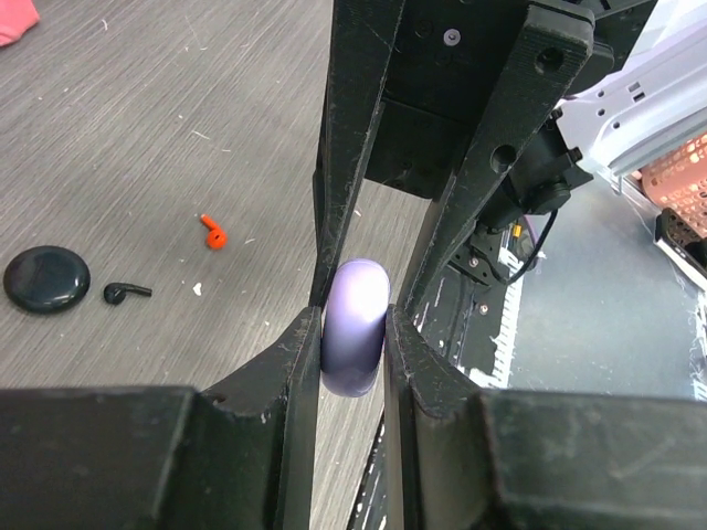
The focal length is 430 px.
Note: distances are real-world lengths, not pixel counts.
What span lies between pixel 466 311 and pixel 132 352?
32.6 centimetres

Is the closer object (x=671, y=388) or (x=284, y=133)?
(x=284, y=133)

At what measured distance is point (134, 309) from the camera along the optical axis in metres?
0.32

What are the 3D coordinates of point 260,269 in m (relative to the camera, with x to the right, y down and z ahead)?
(-0.082, 0.003, 0.381)

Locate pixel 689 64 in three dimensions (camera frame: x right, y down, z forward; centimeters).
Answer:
(26.8, -16.1, 34.2)

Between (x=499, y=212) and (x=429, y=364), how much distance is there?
1.440ft

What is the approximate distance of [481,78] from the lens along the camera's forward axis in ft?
0.50

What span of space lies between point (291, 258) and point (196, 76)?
0.683 feet

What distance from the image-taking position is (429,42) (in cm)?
14.6

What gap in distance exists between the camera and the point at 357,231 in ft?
1.47

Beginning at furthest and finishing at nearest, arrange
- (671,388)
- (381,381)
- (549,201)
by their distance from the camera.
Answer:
(671,388) → (549,201) → (381,381)

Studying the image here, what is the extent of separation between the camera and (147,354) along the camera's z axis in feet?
1.03

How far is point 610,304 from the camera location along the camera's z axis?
60.5 cm

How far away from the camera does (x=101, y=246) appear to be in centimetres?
32.7

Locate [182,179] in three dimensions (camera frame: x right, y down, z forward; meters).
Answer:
(-0.150, -0.077, 0.379)

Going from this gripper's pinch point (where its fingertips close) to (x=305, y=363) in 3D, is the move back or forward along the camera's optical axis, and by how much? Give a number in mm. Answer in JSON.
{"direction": "back", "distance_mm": 56}

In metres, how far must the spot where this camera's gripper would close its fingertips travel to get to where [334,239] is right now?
0.03

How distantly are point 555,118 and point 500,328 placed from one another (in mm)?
226

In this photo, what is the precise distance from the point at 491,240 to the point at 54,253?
0.44 meters

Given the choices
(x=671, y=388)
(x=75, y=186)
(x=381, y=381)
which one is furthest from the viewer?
(x=671, y=388)

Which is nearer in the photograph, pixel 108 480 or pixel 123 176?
pixel 108 480

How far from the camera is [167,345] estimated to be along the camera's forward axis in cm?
32.3

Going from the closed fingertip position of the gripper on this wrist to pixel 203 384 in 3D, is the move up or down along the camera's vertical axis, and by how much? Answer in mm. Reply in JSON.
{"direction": "down", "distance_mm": 72}

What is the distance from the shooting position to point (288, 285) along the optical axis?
388 millimetres

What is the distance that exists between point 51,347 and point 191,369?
9.2 cm

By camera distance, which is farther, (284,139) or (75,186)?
(284,139)

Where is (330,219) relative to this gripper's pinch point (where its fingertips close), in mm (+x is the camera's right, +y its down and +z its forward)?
(-6, -34, 11)
